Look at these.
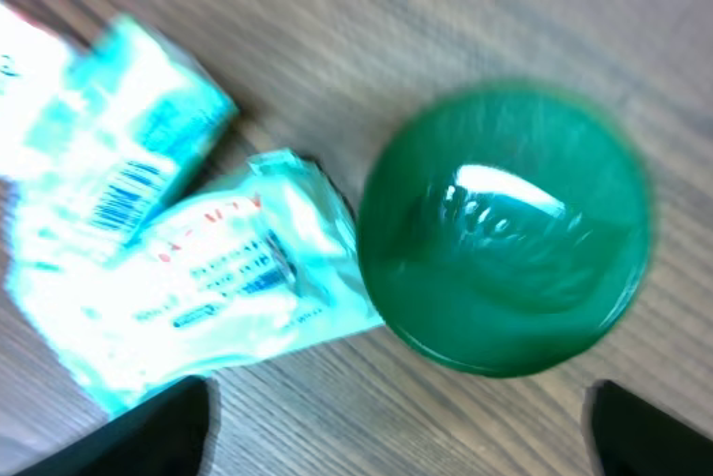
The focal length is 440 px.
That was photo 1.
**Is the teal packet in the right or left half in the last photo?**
left

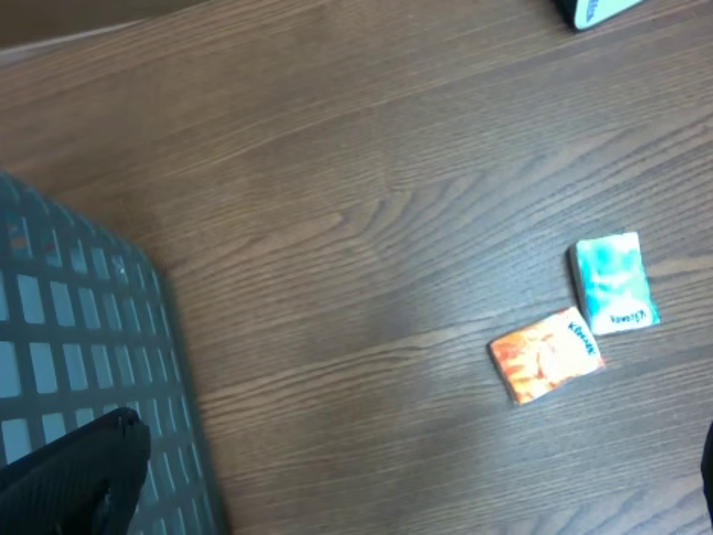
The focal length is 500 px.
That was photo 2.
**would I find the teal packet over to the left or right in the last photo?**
right

